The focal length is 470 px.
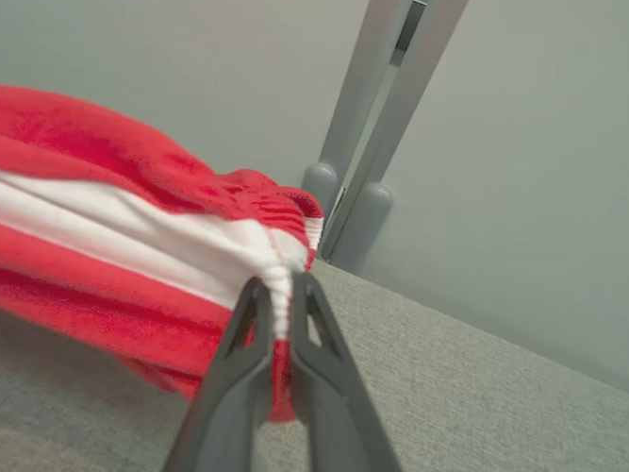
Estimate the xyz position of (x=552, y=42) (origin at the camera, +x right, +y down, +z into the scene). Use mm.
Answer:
(197, -161, 411)

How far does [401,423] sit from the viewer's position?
21.5 centimetres

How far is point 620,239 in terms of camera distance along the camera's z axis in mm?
499

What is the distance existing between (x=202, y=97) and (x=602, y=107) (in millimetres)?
391

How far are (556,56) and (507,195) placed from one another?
5.60 inches

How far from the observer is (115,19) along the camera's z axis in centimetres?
48.8

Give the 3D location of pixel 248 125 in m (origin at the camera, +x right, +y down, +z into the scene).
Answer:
(-0.076, -0.127, 0.534)

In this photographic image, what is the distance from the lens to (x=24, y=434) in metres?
0.158

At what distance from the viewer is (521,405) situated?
0.249 metres

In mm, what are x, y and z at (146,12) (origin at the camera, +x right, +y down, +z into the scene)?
(-175, -234, 477)

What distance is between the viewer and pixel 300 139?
530 mm

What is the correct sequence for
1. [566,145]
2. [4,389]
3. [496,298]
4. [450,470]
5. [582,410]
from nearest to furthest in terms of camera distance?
[4,389] → [450,470] → [582,410] → [566,145] → [496,298]

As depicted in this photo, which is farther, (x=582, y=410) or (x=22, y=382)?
(x=582, y=410)

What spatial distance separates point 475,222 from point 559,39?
0.633 ft

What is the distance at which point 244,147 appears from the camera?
1.821ft

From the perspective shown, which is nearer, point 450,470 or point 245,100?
point 450,470

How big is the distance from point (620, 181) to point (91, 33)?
569 millimetres

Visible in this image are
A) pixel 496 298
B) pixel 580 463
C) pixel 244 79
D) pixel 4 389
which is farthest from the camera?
pixel 496 298

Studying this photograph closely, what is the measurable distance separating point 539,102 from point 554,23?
0.068 m

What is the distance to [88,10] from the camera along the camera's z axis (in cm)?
49.1

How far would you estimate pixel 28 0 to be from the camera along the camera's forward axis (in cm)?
49.8

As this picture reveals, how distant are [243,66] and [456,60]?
209 millimetres

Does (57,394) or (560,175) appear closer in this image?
(57,394)
